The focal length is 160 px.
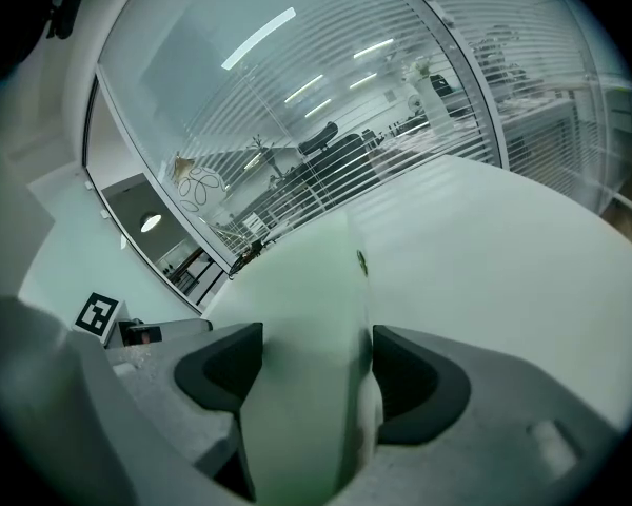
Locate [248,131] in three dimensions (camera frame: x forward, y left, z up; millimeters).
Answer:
(357, 190, 337)

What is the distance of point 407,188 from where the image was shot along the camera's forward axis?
0.284m

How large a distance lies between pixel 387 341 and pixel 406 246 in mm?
149

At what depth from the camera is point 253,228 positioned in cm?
53.0

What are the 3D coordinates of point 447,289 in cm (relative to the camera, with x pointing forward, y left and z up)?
(11.1, -11.2, -3.2)

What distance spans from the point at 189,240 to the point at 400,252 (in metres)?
4.144

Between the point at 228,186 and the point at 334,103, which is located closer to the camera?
the point at 334,103

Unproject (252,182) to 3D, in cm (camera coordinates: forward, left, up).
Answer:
(44.3, 19.5, 21.3)

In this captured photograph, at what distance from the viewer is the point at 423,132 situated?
29.0 centimetres

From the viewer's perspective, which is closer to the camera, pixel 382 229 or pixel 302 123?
pixel 382 229

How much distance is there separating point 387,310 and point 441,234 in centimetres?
11.1

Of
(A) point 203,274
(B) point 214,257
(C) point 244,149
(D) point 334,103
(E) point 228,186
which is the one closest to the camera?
(D) point 334,103

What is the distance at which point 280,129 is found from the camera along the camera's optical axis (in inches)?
13.68

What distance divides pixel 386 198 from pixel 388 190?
43mm

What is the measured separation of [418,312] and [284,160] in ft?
1.462

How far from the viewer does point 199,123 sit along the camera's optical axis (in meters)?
0.344

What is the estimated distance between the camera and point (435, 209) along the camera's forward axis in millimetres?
190

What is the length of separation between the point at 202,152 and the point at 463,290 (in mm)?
674

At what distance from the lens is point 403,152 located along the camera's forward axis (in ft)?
1.080

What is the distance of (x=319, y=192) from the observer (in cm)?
42.3

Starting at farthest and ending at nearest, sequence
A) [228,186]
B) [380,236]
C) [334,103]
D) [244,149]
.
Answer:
[228,186]
[244,149]
[334,103]
[380,236]

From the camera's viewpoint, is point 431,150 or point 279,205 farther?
point 279,205

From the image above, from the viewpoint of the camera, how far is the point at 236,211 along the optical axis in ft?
1.655
